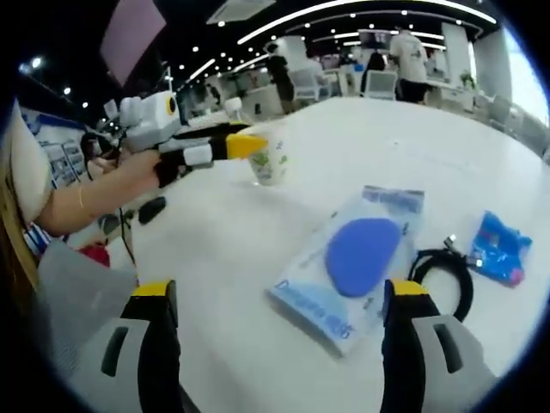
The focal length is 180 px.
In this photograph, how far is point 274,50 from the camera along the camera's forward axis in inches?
104.78

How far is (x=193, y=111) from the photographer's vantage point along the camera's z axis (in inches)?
175.94

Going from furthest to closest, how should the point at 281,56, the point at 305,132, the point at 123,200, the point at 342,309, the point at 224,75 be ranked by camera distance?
the point at 224,75 → the point at 281,56 → the point at 305,132 → the point at 123,200 → the point at 342,309

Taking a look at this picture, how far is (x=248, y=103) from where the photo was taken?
14.759 feet

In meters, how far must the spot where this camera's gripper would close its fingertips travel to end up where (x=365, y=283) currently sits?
0.080

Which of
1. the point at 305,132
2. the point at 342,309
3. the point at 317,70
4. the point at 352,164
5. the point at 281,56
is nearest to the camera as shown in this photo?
the point at 342,309

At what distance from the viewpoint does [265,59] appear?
385.1 centimetres

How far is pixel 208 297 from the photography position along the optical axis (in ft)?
0.641

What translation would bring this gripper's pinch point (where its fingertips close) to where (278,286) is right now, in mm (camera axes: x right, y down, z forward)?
(-11, 27, 41)

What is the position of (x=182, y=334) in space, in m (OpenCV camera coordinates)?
(-0.117, 0.160, 0.157)

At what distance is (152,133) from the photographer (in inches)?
6.46

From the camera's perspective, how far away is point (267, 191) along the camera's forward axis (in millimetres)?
338

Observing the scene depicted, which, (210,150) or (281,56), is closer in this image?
(210,150)

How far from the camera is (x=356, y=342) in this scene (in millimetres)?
119

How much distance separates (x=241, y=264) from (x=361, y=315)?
0.157m

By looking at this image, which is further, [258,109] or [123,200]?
[258,109]

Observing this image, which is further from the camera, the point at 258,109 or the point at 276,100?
the point at 258,109

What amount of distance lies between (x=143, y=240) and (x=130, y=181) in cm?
21.5

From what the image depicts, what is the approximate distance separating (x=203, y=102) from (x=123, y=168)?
546.8cm

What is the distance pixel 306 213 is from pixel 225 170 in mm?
290

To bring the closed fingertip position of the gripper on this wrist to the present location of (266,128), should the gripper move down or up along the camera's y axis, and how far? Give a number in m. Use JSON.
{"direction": "up", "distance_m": 0.148}

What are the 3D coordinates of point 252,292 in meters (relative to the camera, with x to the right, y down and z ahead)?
(-0.030, 0.103, 0.190)

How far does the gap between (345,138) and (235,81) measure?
17.003 ft

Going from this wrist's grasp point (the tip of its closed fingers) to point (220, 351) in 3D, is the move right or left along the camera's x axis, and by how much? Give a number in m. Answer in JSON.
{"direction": "left", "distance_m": 0.073}

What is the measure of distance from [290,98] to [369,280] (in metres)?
3.867

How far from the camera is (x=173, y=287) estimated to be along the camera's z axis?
0.090 metres

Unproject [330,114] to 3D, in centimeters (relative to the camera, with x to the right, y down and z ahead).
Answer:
(20.8, -35.8, 65.3)
